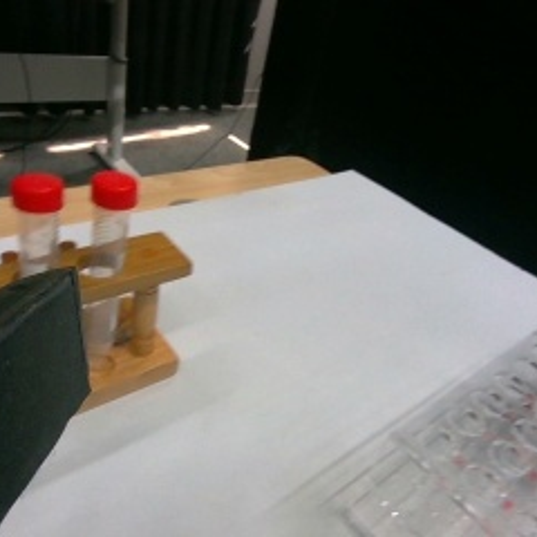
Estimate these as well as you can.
How far away from the viewer does the red cap at (112, 184) sit? Give it in inches. Answer in JSON.
=> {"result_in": 8.6}
How far should the jaws open to grab the red cap at (112, 184)? Give it in inches. Answer in JSON.
=> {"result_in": 0.7}
